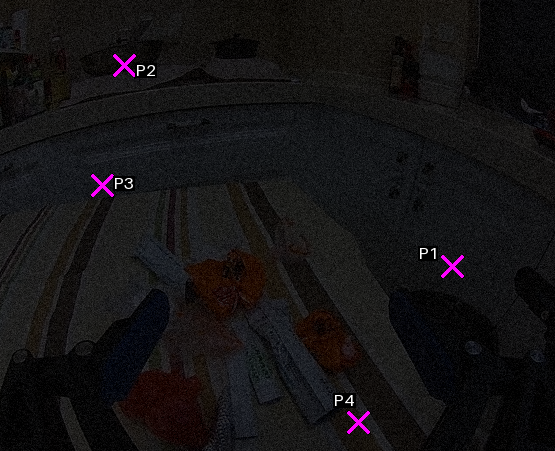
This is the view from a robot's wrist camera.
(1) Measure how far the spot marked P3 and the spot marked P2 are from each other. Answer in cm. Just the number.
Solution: 38.3
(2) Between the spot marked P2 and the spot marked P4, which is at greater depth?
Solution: spot marked P2
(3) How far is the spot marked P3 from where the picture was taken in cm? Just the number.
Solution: 60.8
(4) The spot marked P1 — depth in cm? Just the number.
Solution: 49.0
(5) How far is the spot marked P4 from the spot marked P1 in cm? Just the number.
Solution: 46.6
